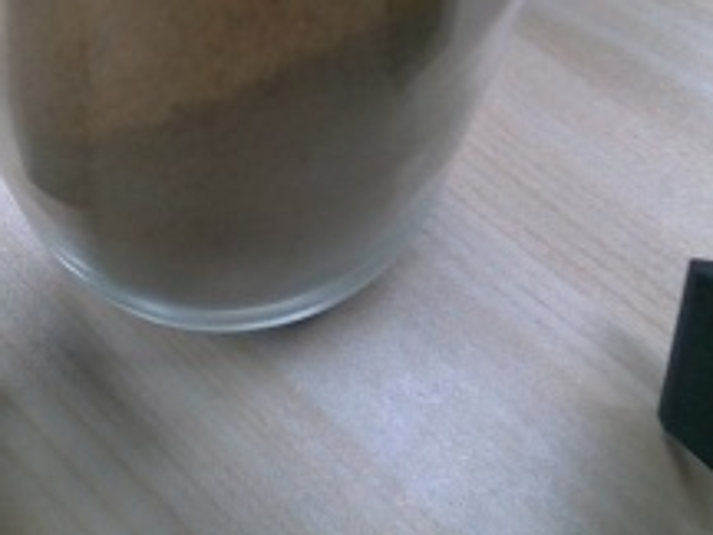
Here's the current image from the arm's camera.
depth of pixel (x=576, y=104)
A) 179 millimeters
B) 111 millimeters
A
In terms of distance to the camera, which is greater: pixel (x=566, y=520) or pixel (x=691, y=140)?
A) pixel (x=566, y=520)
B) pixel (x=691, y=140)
B
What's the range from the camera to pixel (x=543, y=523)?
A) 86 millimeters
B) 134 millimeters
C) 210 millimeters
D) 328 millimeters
B
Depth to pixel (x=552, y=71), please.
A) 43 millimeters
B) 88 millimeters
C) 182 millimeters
C
